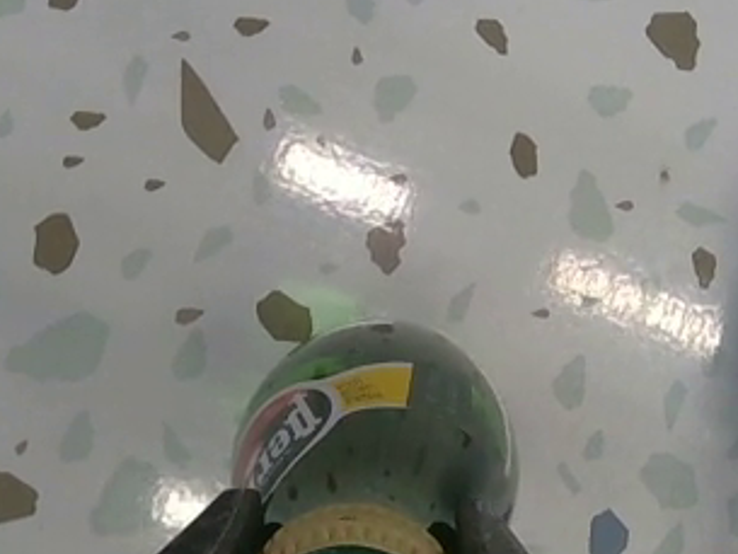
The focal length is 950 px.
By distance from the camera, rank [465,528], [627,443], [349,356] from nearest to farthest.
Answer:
[465,528] → [349,356] → [627,443]

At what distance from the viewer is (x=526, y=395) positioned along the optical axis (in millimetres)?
291

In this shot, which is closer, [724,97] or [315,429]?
[315,429]

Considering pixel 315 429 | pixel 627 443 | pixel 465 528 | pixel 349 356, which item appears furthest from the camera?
pixel 627 443

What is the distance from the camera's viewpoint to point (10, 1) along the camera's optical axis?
0.30 metres

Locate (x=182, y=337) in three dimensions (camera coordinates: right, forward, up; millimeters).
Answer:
(-58, 298, -19)

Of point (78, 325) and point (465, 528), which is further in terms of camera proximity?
point (78, 325)

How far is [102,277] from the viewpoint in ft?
0.98

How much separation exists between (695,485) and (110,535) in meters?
0.19

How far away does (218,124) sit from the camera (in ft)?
0.98

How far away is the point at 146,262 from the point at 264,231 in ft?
0.13

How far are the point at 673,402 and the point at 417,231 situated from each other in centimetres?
9.6

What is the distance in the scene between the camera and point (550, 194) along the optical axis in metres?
0.29

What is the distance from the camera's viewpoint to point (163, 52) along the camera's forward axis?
0.30 m

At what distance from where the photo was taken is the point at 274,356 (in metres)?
0.30

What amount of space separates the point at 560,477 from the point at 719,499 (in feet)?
0.17

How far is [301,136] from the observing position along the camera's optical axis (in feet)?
0.98

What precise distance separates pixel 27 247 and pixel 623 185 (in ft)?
0.61

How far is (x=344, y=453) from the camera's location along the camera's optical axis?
15.3 centimetres

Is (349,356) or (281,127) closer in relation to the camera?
(349,356)

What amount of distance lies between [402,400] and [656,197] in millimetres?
151

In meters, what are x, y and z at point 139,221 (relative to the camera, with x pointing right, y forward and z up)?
(-0.071, 0.300, 0.017)

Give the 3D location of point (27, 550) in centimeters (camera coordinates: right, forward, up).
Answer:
(-10.9, 29.9, -8.7)
